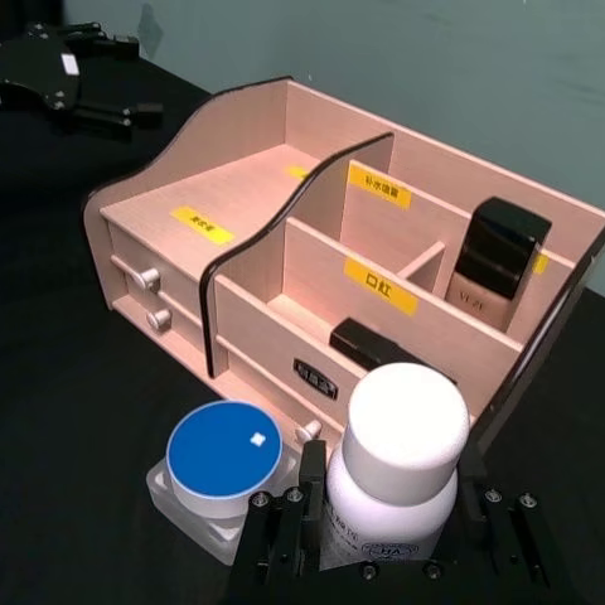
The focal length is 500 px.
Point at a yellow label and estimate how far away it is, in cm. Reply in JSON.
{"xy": [354, 270], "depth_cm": 28.5}
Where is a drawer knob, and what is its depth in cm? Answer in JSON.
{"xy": [159, 320], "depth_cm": 33.4}
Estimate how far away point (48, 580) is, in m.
0.232
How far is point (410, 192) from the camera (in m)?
0.311
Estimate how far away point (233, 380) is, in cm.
32.8
